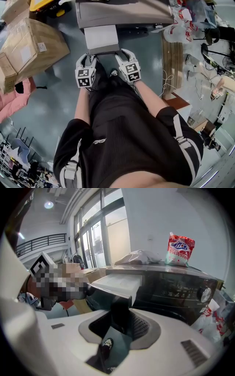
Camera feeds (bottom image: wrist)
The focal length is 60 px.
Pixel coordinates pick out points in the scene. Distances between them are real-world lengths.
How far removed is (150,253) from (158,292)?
0.298m

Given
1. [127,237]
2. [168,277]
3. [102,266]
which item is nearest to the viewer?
[168,277]

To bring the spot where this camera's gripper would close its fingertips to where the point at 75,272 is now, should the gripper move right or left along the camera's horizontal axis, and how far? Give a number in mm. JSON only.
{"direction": "left", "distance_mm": 615}

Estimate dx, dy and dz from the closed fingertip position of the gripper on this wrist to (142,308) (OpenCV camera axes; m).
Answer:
(0.106, 0.065, 0.109)

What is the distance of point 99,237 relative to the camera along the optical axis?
1.577 metres

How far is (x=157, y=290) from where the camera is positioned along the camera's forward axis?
0.182 metres

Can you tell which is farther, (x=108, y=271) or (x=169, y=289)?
(x=108, y=271)

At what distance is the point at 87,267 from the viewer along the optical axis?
2.568 metres

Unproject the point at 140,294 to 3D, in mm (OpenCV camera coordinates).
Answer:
(88, 60, 229)

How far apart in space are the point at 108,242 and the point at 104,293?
75.39 inches

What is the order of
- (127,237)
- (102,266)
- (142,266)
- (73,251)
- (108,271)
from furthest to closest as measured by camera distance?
(73,251) → (102,266) → (127,237) → (108,271) → (142,266)

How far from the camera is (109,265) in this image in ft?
5.917

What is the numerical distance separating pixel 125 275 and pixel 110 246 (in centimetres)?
168.8

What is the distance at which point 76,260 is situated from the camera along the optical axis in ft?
6.728

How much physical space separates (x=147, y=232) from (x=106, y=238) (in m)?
1.295

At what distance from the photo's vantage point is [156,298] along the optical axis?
0.192 meters

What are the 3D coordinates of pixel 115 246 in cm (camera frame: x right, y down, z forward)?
(-11.4, -101.7, 144.3)

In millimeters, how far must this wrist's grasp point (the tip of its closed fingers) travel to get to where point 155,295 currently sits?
170

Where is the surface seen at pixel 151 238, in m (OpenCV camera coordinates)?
(0.550, -0.721, 0.721)

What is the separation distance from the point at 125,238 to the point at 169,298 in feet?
5.184

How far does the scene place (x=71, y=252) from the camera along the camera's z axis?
251.7 centimetres

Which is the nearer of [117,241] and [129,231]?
[129,231]

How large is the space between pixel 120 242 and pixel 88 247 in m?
1.544

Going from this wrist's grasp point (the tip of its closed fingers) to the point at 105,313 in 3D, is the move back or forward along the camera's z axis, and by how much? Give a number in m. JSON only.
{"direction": "back", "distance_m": 0.028}

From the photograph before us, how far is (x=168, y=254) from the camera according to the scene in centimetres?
29.4

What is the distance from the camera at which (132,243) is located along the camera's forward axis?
0.925m

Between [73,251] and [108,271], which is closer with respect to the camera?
[108,271]
